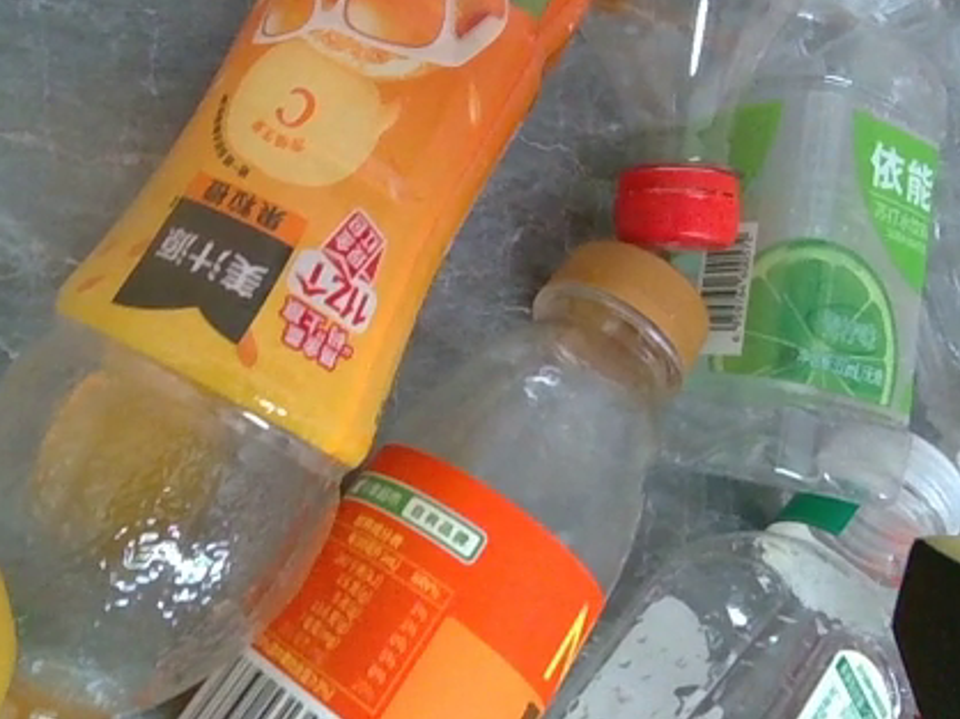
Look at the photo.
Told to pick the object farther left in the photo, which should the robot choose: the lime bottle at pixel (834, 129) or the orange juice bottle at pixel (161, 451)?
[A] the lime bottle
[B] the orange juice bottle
[B] the orange juice bottle
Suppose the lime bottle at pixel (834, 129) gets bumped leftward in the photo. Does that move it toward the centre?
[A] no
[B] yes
[B] yes
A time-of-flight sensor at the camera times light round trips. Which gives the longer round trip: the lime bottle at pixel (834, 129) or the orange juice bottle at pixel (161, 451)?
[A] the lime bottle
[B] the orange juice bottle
[A] the lime bottle
